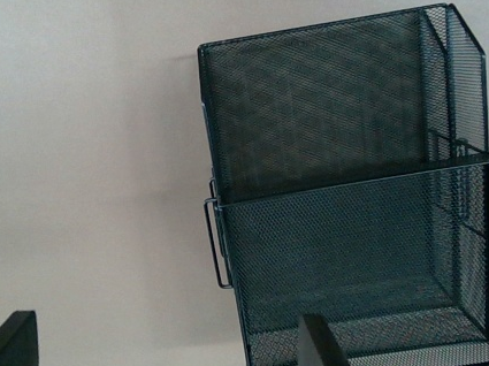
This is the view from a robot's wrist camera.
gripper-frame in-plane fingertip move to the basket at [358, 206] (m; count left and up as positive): [-0.202, -0.035]
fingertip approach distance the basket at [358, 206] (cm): 36.6
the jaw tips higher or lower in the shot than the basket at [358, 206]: lower
